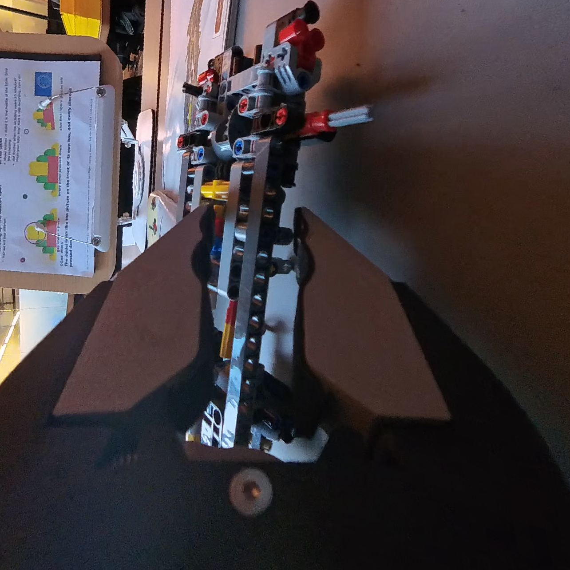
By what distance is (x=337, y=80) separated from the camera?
143mm

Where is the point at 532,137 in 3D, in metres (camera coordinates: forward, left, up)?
(0.087, -0.058, 0.036)

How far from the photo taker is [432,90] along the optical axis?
4.24 inches

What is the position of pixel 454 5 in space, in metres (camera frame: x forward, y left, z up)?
(0.099, -0.049, 0.081)

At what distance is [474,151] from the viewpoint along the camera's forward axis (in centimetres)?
9.9

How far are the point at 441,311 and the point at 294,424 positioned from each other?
0.078 meters

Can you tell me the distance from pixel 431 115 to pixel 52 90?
510 millimetres

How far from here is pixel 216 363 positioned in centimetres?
15.3

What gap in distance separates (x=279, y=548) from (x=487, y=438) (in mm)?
40

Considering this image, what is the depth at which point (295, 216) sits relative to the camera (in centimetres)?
12.7

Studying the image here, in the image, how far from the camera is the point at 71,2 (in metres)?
1.272

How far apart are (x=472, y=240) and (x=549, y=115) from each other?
0.110ft

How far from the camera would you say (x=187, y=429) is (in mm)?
78

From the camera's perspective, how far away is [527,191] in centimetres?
8.9

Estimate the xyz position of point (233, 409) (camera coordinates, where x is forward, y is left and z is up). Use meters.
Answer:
(0.137, 0.020, -0.045)

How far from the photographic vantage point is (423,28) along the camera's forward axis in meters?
0.108
